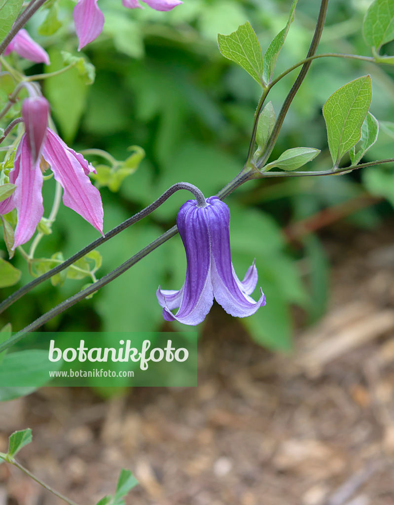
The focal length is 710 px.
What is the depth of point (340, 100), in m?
0.24
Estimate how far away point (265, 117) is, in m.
0.25
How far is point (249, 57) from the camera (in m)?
0.24
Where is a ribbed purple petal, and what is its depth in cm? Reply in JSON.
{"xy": [195, 267], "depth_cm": 25.5}
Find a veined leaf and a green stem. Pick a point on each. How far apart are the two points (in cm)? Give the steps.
Veined leaf: pixel (347, 116), depth ≈ 23.7 cm
Green stem: pixel (322, 55), depth ≈ 22.6 cm
Difference in the image plane ≈ 2.0 cm
Depth difference = 23.7 − 22.6 = 1.1 cm
Straight-line distance = √(difference in the image plane² + depth difference²) = √(2.0² + 1.1²) = 2.3 cm
